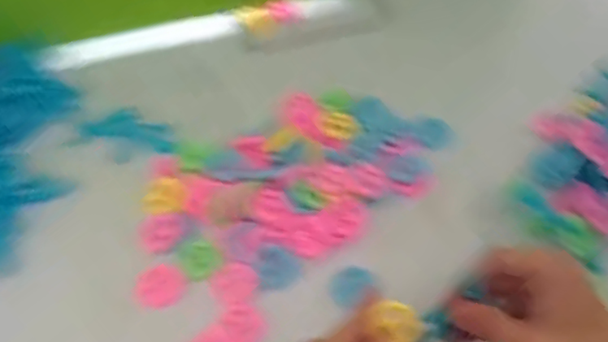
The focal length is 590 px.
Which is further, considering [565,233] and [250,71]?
[250,71]

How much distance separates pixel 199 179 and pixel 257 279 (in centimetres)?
9.1

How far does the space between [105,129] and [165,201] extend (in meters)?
0.091

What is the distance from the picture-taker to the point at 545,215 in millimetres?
426

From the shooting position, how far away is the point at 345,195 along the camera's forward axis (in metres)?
0.441

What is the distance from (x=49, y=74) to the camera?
0.496m

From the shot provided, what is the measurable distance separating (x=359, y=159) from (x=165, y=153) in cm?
15.4

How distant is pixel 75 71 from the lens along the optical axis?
505 millimetres

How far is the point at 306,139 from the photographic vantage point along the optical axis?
1.541 feet

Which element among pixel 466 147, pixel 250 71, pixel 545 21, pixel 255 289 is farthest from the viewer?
pixel 545 21

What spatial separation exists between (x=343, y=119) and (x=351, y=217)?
93 millimetres

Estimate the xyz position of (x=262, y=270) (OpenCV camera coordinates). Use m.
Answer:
(-0.029, 0.070, 0.417)

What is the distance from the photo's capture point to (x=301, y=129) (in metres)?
0.475

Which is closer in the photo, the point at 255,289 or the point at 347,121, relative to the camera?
the point at 255,289

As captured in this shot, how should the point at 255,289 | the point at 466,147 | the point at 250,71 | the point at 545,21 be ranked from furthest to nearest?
the point at 545,21 > the point at 250,71 > the point at 466,147 > the point at 255,289

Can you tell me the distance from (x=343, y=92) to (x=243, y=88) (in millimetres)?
86

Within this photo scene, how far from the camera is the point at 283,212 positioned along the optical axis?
1.417 feet

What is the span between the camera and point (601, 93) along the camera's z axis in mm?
504

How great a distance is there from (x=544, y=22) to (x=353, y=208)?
32.9 cm

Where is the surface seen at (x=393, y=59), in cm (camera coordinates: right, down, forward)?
(7.9, -9.9, 51.7)

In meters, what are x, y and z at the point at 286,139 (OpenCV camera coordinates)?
(-0.014, -0.025, 0.470)

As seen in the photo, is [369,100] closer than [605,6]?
Yes

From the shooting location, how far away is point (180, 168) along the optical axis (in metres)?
0.459
